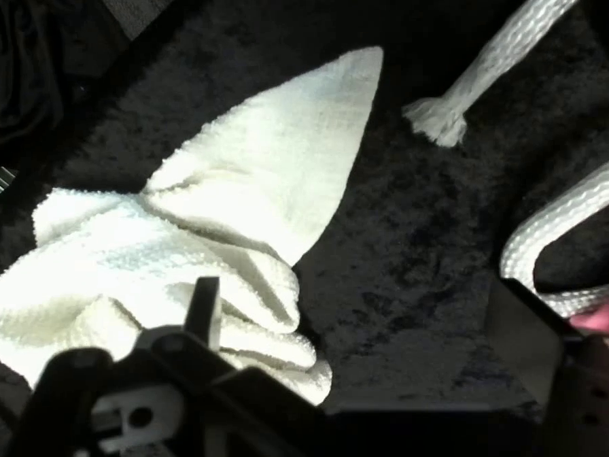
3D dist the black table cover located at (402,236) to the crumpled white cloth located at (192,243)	109 millimetres
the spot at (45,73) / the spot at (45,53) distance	47 millimetres
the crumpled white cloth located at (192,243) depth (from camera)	219 millimetres
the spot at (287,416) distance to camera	85 millimetres
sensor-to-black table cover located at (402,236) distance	262 millimetres
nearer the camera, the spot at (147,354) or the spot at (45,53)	The spot at (147,354)
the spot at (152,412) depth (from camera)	112 millimetres
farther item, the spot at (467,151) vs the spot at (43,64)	The spot at (43,64)
